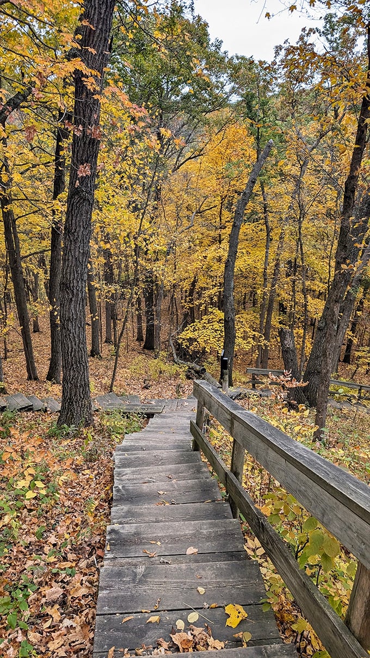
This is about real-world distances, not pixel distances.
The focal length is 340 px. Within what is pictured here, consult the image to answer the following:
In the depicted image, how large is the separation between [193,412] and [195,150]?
12.3 metres

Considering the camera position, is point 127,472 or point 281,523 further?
point 127,472

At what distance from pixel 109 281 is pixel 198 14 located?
1087 cm

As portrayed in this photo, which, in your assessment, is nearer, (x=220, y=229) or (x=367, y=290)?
(x=220, y=229)

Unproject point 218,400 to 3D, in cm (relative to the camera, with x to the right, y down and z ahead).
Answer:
(39, 83, 395)

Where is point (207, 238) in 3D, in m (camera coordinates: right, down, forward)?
(1.15, -4.64, 17.28)

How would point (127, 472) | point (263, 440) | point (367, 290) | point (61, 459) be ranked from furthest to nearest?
point (367, 290), point (61, 459), point (127, 472), point (263, 440)

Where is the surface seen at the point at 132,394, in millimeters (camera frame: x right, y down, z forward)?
(-1771, 2202, 11414)

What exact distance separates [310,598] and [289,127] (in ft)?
43.3

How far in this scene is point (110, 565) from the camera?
2.68 m

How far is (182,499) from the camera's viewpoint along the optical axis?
12.2 feet

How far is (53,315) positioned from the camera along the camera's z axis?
10.5 meters

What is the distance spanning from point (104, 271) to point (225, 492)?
594 inches

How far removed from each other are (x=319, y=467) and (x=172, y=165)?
17.7 m

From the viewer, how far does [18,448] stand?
5.13 m

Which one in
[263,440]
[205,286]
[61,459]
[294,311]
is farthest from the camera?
[205,286]

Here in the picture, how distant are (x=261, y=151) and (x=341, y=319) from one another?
7131 mm

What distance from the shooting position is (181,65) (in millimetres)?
11562

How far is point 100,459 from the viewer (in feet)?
17.9

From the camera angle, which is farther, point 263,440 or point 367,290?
point 367,290

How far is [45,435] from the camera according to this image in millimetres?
6211

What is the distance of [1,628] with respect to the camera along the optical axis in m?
2.54

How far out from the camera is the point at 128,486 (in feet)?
13.2
